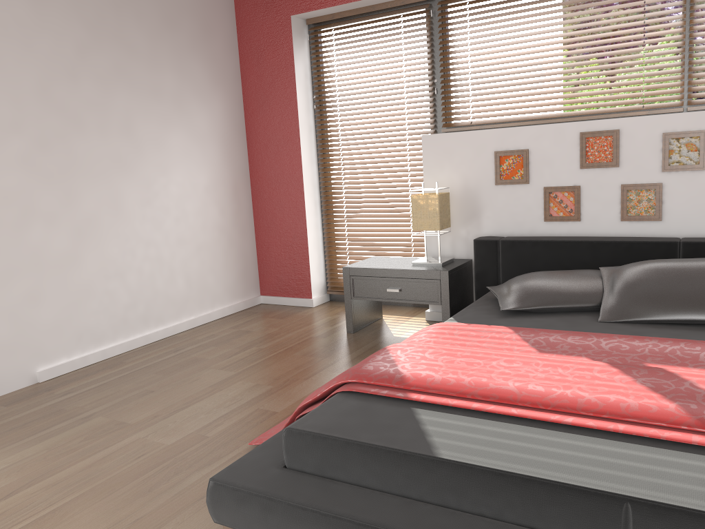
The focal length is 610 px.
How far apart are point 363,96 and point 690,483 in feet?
11.4

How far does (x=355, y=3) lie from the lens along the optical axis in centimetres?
408

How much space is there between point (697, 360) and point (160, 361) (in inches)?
106

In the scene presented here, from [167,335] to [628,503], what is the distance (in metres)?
3.27

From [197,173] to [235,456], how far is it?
2.46m

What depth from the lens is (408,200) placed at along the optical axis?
4.27 meters

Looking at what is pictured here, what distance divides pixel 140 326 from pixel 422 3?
2776 mm

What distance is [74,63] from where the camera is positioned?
3.41 m

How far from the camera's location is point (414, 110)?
415cm

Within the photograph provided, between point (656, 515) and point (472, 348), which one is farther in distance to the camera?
point (472, 348)

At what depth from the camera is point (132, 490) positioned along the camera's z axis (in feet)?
6.83

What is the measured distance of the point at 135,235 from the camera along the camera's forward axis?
12.5ft

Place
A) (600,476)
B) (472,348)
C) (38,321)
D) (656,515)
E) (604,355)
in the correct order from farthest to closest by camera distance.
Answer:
(38,321), (472,348), (604,355), (600,476), (656,515)

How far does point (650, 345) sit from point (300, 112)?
9.86 feet

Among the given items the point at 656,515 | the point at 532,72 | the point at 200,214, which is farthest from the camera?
the point at 200,214

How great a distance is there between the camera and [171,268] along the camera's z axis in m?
4.07

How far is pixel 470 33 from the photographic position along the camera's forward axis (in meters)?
3.85

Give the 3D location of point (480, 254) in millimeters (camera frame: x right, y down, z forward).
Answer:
(751, -59, 3590)

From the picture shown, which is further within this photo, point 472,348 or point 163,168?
point 163,168

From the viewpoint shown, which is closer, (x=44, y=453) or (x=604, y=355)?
(x=604, y=355)

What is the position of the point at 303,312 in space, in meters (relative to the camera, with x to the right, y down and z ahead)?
(-0.36, 0.35, 4.48)

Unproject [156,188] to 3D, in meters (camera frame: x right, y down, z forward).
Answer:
(-1.26, -0.49, 3.94)

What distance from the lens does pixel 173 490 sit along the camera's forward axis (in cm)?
207
